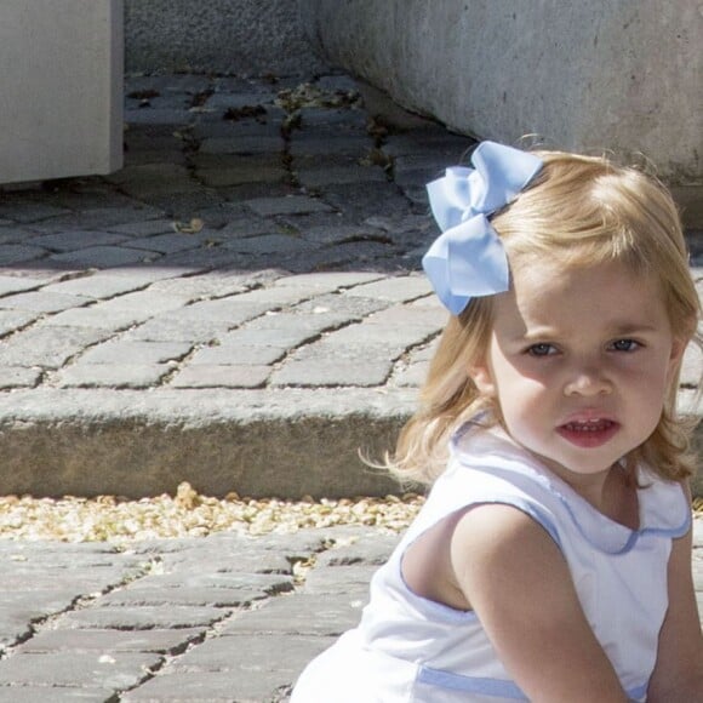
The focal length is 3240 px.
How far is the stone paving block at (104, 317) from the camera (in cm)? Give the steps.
Edge pixels: (44, 323), (152, 314)
True size ≈ 26.5 cm
Size in pixels = sqrt((152 - 44)^2 + (323 - 314)^2) = 108 px
Distance = focal length * true size / size in pixels = 3240 * 26.5 / 108 = 795.0 cm
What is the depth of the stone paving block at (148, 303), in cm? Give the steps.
Edge pixels: (94, 306), (190, 298)
True size ≈ 24.4 cm
Size in pixels = sqrt((190 - 94)^2 + (306 - 298)^2) = 96 px
Distance = focal length * true size / size in pixels = 3240 * 24.4 / 96 = 823.5 cm
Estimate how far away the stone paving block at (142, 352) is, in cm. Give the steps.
Edge pixels: (85, 352), (189, 352)
True size ≈ 23.4 cm
Size in pixels = 189 - 85 = 104 px
Distance = focal length * true size / size in pixels = 3240 * 23.4 / 104 = 729.0 cm
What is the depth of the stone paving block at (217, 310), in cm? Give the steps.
Edge pixels: (166, 317), (269, 303)
True size ≈ 25.9 cm
Size in pixels = sqrt((269 - 166)^2 + (317 - 303)^2) = 104 px
Distance = focal length * true size / size in pixels = 3240 * 25.9 / 104 = 806.9 cm
